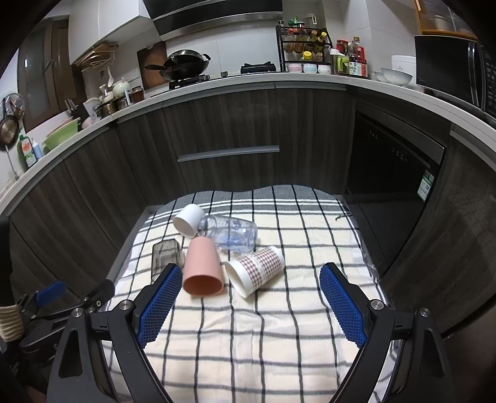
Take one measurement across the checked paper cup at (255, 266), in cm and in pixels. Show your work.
Real size ≈ 6.0 cm
Opposite edges: (250, 253), (262, 285)
Apparent size = √((262 − 250)² + (285 − 253)²) = 34 px
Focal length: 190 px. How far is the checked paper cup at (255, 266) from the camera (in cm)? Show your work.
Distance from the camera = focal length × real size / apparent size = 190 × 6.0 / 34 = 33.5 cm
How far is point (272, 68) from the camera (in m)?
0.840
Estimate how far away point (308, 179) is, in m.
1.076
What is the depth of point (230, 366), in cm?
22.7
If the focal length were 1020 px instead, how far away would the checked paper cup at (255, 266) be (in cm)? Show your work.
Distance from the camera = focal length × real size / apparent size = 1020 × 6.0 / 34 = 180.0 cm
